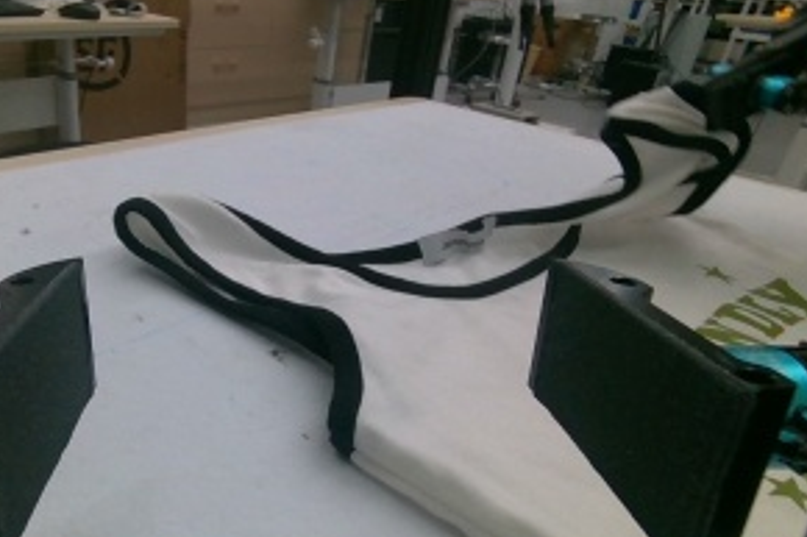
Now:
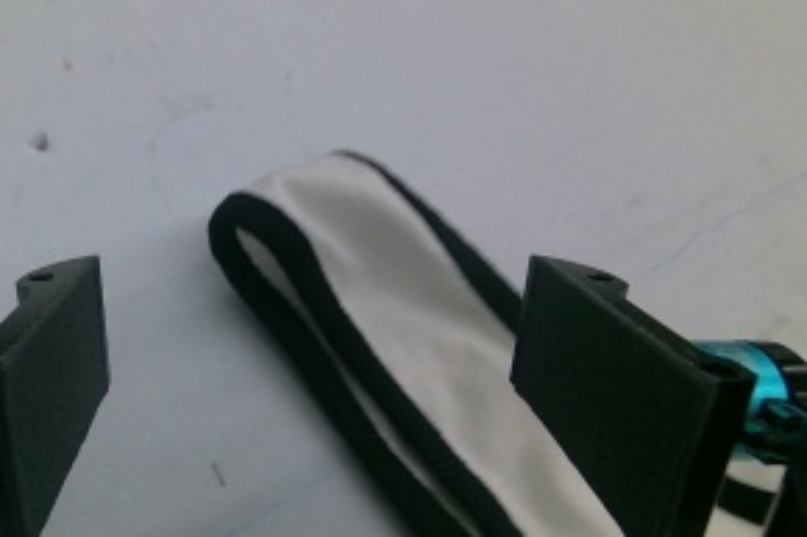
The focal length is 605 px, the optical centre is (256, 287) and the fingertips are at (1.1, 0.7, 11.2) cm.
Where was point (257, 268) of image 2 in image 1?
[147, 240]
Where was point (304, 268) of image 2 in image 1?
[171, 235]
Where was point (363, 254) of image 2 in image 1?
[203, 230]
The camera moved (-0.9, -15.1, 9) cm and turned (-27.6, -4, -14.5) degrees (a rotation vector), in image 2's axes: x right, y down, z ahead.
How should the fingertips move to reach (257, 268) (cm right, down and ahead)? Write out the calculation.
Same point in image 1: (147, 240)
Lens distortion: small
With the camera's turn undone = (147, 240) rotated by (27.6, 4, 14.5) degrees = (234, -113)
Shift in y = -113 − 268 = -381 px
Pixels from centre = -113 − 287 = -400 px
Depth = (focal length × move down − pixels from centre × move ahead) ÷ shift = (605 × (-15.1) − (-400) × 9) ÷ (-381) = (-9135.5 − (-3600)) ÷ (-381) = -5535.5 ÷ (-381) = 14.5 cm
Right of the camera = (x − centre x) × depth ÷ focal length = (257 − 256) × 14.5 ÷ 605 = 0.0 cm
Down from the camera = (y − centre y) × depth ÷ focal length = (268 − 287) × 14.5 ÷ 605 = -0.5 cm
Offset = (right, down, depth) − fingertips = (0.0, -0.5, 14.5) − (1.1, 0.7, 11.2) = (-1.1, -1.2, 3.3) cm
Is that point where the fingertips would close? no
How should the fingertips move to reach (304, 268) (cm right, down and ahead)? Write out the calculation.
Same point in image 1: (171, 235)
Lens distortion: small
With the camera's turn undone = (171, 235) rotated by (27.6, 4, 14.5) degrees = (263, -113)
Shift in y = -113 − 268 = -381 px
Pixels from centre = -113 − 287 = -400 px
Depth = (focal length × move down − pixels from centre × move ahead) ÷ shift = (605 × (-15.1) − (-400) × 9) ÷ (-381) = (-9135.5 − (-3600)) ÷ (-381) = -5535.5 ÷ (-381) = 14.5 cm
Right of the camera = (x − centre x) × depth ÷ focal length = (304 − 256) × 14.5 ÷ 605 = 1.2 cm
Down from the camera = (y − centre y) × depth ÷ focal length = (268 − 287) × 14.5 ÷ 605 = -0.5 cm
Offset = (right, down, depth) − fingertips = (1.2, -0.5, 14.5) − (1.1, 0.7, 11.2) = (0.1, -1.2, 3.3) cm
Is that point where the fingertips would close? no
